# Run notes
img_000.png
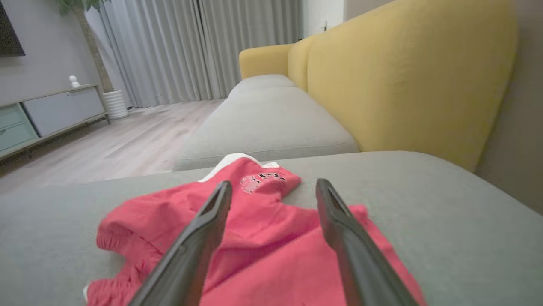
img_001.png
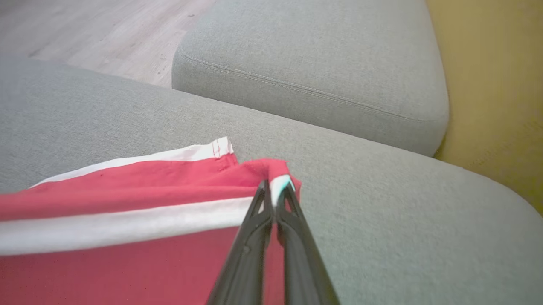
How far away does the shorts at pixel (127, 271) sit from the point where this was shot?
~0.5 feet
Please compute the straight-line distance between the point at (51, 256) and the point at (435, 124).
~1.8 feet
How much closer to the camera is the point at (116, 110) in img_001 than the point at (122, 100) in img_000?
8.6 feet
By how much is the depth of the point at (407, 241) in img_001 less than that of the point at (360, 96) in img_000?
1.4 feet
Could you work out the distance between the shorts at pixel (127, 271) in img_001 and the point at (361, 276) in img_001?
~0.6 feet
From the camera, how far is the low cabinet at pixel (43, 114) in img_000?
~6.0 feet
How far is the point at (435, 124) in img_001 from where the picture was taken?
~1.3 feet
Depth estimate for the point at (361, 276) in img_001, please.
~0.6 feet
